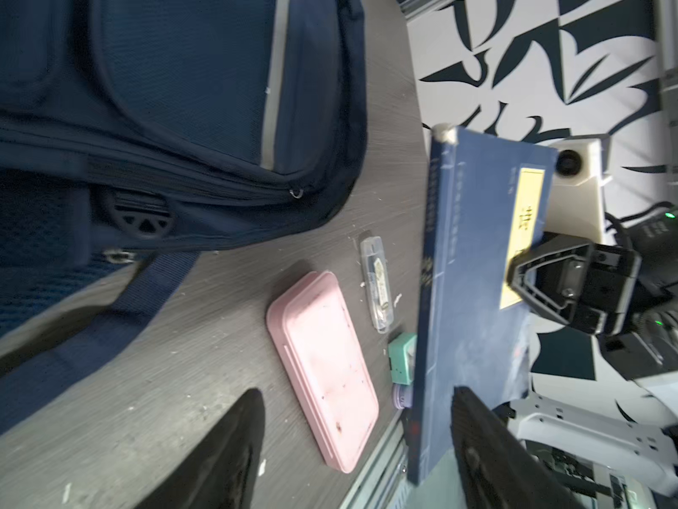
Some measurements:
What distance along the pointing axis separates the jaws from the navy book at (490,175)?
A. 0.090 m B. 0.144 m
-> A. 0.090 m
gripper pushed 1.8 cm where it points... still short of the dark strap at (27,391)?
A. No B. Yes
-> B. Yes
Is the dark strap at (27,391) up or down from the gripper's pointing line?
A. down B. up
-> A. down
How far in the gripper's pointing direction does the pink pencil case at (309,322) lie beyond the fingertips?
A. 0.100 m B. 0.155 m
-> B. 0.155 m
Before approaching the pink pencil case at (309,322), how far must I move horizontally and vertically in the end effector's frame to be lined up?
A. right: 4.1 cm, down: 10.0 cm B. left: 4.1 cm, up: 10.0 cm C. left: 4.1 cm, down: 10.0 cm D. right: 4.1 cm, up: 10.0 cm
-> C. left: 4.1 cm, down: 10.0 cm
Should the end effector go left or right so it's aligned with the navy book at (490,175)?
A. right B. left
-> A. right
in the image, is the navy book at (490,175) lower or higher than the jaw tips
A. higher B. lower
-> A. higher
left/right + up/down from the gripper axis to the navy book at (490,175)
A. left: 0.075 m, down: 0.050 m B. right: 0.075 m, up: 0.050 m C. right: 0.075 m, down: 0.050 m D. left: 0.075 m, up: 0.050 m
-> B. right: 0.075 m, up: 0.050 m
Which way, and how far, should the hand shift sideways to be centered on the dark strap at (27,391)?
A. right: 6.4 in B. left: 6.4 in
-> B. left: 6.4 in
